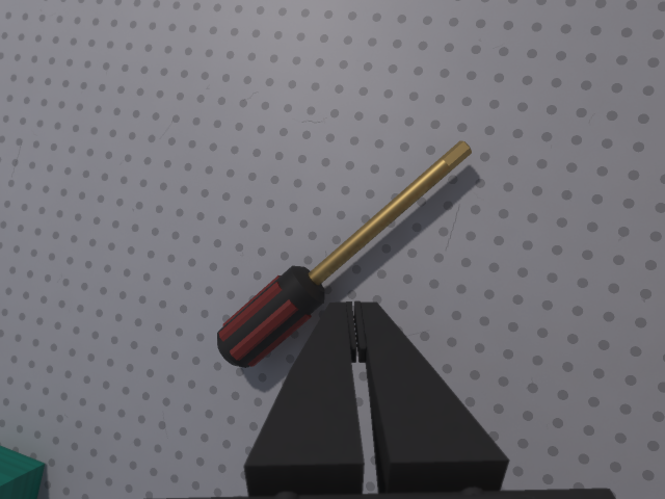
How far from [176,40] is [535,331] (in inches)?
7.71

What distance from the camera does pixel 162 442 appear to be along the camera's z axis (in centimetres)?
19.1

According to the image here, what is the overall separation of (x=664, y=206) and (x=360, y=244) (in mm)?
108

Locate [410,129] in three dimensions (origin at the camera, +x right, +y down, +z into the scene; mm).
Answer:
(31, -48, 175)

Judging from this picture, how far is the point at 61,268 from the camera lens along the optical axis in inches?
8.11

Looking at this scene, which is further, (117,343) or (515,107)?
(117,343)

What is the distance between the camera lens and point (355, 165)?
0.586 ft

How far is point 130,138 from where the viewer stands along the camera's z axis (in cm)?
20.1

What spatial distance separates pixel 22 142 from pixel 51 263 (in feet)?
0.203

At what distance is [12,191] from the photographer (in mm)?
214

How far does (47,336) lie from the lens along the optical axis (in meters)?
0.206

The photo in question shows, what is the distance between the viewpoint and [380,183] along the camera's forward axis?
176mm

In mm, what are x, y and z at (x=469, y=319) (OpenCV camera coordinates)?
(52, 27, 167)

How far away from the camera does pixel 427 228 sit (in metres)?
0.172

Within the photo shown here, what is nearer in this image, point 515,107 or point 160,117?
point 515,107

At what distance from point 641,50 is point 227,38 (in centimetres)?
16.4
